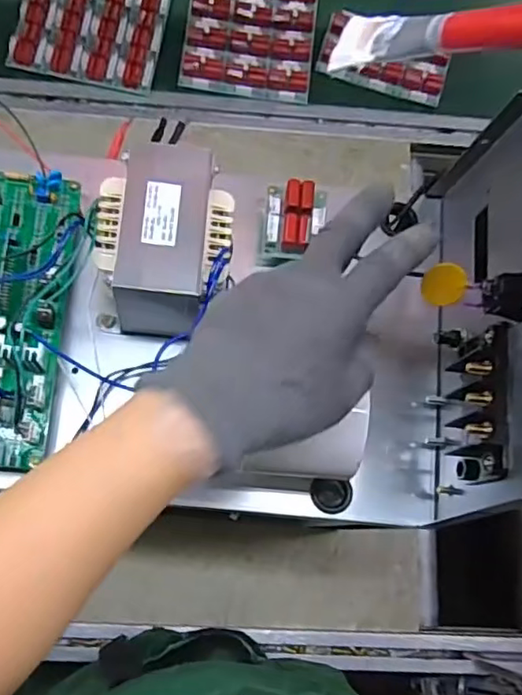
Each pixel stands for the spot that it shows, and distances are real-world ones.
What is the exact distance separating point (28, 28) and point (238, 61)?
26.7 centimetres

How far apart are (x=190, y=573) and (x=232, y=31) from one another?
0.68 m

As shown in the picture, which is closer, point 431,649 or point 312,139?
point 431,649

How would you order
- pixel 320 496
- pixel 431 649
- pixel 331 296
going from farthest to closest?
pixel 431 649, pixel 320 496, pixel 331 296

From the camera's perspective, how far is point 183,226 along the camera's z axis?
0.37 meters

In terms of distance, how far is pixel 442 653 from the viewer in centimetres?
63.1

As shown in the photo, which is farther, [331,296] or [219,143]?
[219,143]

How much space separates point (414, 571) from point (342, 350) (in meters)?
0.47

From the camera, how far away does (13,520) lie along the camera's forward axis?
9.37 inches

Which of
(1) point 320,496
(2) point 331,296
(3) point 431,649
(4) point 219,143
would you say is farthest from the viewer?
(4) point 219,143

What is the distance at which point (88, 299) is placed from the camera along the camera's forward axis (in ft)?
1.46

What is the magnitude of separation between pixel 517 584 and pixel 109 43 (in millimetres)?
839

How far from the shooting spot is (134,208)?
1.212 ft

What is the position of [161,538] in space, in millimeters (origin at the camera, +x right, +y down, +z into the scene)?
(-111, 212, 624)

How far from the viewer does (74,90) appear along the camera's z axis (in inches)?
30.76

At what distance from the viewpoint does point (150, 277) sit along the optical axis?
0.36 metres

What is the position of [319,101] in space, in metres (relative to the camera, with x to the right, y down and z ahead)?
(0.072, -0.310, 0.820)

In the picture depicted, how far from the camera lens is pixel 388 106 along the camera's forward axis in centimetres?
83.4

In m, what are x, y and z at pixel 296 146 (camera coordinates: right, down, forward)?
(0.042, -0.249, 0.797)

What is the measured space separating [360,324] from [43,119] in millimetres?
634

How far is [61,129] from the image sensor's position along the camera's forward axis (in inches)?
30.29

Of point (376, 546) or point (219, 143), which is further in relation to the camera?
point (219, 143)

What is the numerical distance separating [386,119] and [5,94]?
49.1 centimetres
